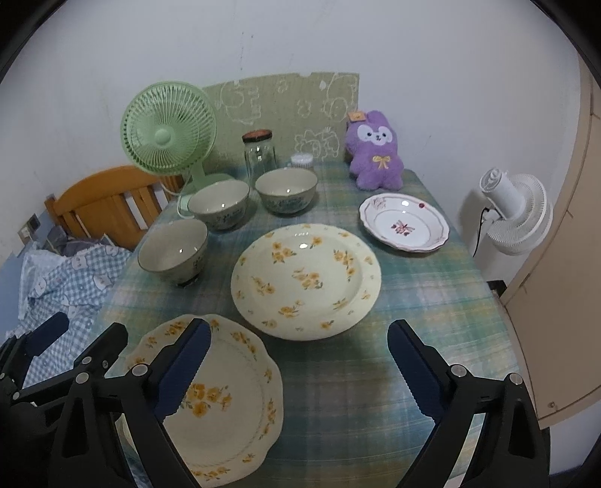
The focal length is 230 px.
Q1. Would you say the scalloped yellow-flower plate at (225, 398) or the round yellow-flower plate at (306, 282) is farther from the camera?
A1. round yellow-flower plate

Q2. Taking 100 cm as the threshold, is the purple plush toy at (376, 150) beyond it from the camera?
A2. No

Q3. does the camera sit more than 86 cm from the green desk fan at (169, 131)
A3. No

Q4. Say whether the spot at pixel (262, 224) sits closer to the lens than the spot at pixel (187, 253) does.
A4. No

